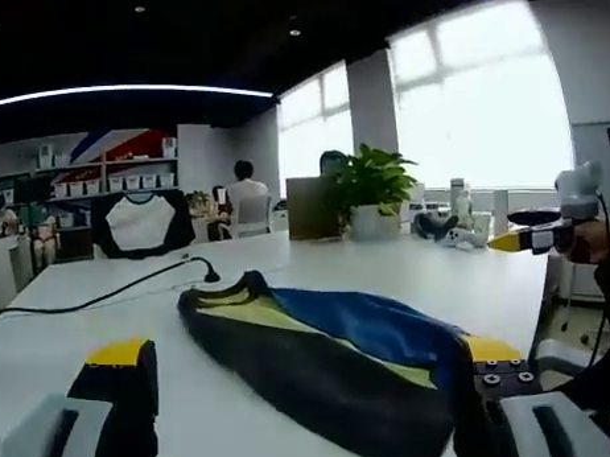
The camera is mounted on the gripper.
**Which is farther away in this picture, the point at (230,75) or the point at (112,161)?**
the point at (112,161)

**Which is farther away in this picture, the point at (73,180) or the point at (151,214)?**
the point at (73,180)

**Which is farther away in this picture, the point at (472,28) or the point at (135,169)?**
the point at (135,169)

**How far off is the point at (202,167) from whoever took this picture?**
5.10 m

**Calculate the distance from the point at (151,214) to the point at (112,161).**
4.24 m

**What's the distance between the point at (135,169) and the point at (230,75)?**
2.46 m

